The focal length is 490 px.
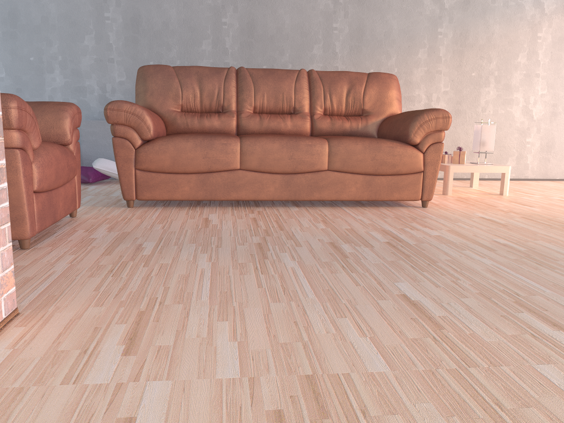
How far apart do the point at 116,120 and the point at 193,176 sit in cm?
56

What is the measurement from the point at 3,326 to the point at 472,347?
1181mm

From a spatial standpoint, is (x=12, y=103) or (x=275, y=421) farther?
(x=12, y=103)

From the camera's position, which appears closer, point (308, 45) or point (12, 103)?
point (12, 103)

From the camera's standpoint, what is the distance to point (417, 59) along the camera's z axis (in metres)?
4.81

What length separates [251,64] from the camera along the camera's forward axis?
15.2ft

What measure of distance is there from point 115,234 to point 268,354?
1423mm

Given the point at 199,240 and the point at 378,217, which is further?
the point at 378,217

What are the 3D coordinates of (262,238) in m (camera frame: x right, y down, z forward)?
(-0.09, 0.13, 2.29)

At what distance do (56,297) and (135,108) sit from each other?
5.55 ft

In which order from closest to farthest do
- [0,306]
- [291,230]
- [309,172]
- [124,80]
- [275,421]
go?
[275,421] < [0,306] < [291,230] < [309,172] < [124,80]

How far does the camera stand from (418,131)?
10.3ft

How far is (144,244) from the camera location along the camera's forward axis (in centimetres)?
214

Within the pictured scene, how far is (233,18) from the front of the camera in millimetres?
4539

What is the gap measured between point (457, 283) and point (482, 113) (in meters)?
3.81

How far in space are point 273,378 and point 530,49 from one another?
5062 millimetres

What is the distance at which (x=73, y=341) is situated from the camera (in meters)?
1.18

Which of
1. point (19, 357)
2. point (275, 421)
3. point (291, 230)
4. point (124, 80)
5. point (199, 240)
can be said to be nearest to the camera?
point (275, 421)

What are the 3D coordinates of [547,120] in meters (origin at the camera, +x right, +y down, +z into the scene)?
(2.76, -0.94, 5.09)

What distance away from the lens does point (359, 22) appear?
15.4ft

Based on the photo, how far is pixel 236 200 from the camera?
10.1 feet

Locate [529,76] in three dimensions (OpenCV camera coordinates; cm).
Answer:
(252, -138, 498)

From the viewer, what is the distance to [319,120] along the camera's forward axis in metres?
3.67
